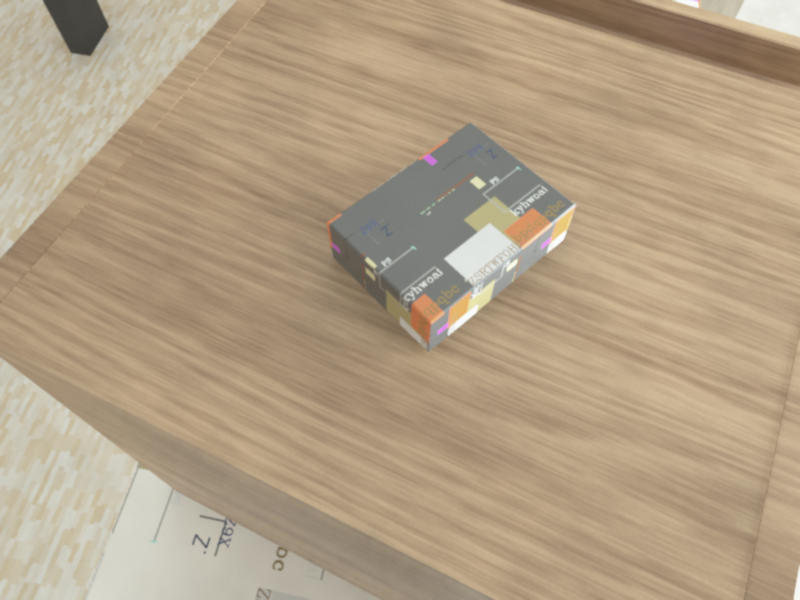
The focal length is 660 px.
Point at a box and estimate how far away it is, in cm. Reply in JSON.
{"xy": [449, 233], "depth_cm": 29.2}
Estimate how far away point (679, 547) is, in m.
0.256
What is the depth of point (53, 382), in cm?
31.8
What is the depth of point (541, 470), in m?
0.271
